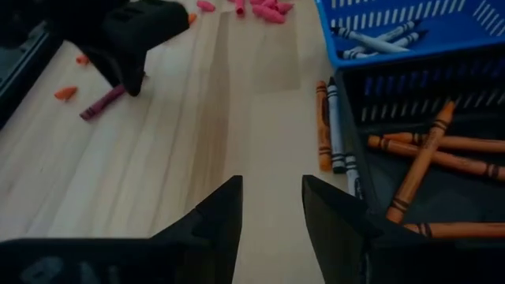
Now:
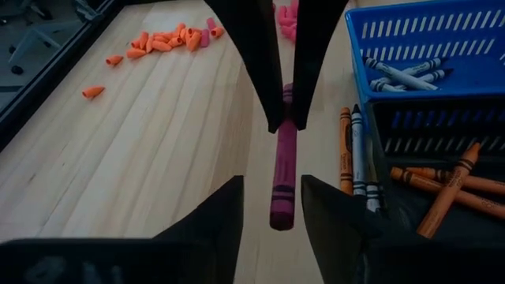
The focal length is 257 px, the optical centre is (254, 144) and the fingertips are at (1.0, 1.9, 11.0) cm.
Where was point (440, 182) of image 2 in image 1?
[417, 145]
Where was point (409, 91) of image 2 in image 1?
[378, 56]
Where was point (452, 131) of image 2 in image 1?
[425, 92]
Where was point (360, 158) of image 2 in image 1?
[338, 131]
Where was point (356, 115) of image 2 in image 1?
[331, 88]
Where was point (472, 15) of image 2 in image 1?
out of view
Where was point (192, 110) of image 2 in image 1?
[168, 100]
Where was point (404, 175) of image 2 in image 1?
[381, 142]
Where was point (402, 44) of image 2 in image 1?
[374, 10]
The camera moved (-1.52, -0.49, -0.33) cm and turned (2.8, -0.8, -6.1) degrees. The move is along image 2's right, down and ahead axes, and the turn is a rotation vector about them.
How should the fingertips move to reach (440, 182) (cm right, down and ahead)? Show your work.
Same point in image 1: (417, 145)
Lens distortion: small, but the point shifts too little to triangulate reliably
Depth by eye ≈ 17.2 cm
Right of the camera ≈ 12.7 cm
Down from the camera ≈ 2.6 cm
From the fingertips = (right, down, depth) − fingertips = (12.7, 2.6, 17.2) − (1.0, 1.9, 11.0) = (11.7, 0.7, 6.2) cm
Would the fingertips close on that exact spot? no
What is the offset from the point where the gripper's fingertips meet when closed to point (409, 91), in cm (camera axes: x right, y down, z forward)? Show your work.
Same point in image 1: (378, 56)
Lens distortion: small, but the point shifts too little to triangulate reliably
Depth by eye ≈ 15.9 cm
Right of the camera ≈ 9.8 cm
Down from the camera ≈ -3.3 cm
From the fingertips = (right, down, depth) − fingertips = (9.8, -3.3, 15.9) − (1.0, 1.9, 11.0) = (8.8, -5.2, 4.9) cm
Would the fingertips close on that exact spot? no
